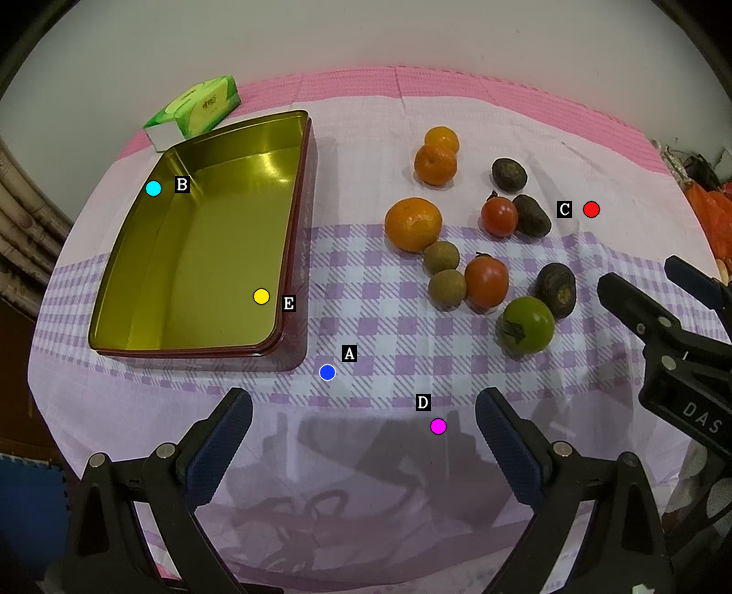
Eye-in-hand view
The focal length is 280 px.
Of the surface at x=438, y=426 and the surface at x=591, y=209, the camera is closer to the surface at x=438, y=426.
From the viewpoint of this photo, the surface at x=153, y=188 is 0.210 meters away.
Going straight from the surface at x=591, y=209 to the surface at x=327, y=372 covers 0.313 meters.
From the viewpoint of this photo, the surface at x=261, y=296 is 0.195 meters away.
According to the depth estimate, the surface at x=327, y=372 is 0.172 meters from the camera.
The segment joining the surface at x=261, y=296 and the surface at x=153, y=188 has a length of 0.185 meters.
